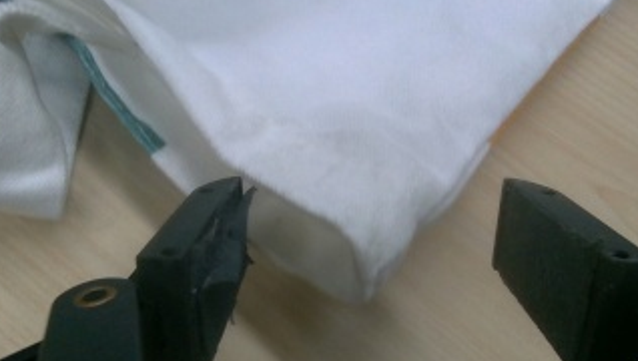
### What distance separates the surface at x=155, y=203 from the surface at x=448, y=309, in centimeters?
About 9.9 centimeters.

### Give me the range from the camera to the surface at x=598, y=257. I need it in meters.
About 0.066 meters.

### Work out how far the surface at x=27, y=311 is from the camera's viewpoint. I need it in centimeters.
About 11.5 centimeters.

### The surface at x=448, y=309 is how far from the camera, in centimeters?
About 14.2 centimeters.

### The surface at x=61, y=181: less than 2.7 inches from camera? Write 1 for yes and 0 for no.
0

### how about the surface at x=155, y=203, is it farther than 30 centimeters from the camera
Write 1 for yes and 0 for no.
0

